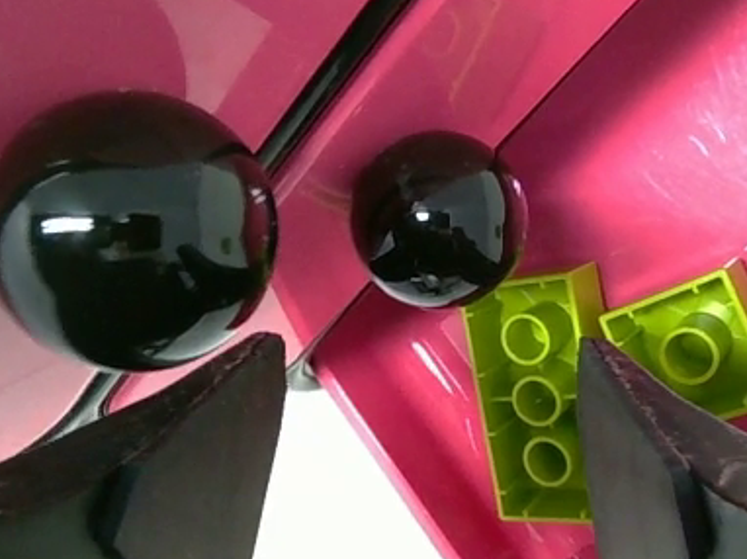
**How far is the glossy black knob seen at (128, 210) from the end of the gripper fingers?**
8.3 centimetres

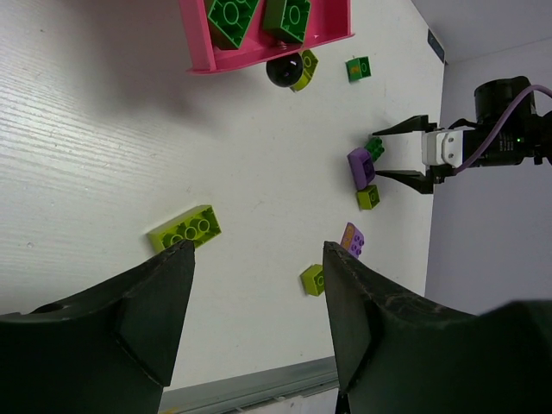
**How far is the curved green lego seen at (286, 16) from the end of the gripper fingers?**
20.0 centimetres

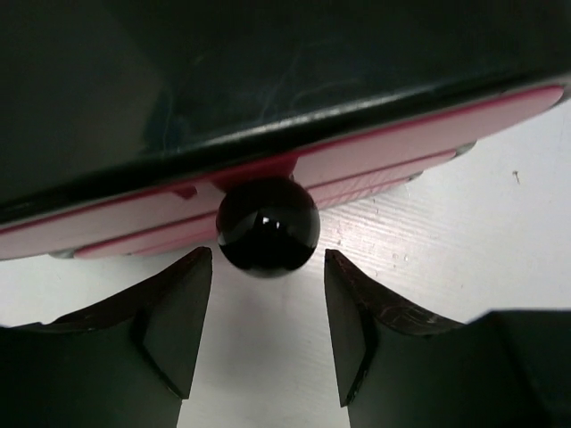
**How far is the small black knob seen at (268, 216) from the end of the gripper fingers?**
6.0 centimetres

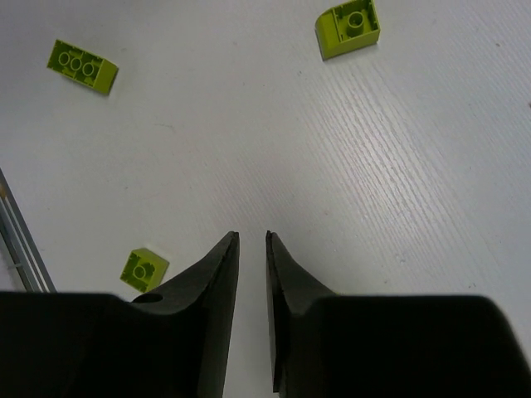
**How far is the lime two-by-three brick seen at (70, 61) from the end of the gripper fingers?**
31.1 centimetres

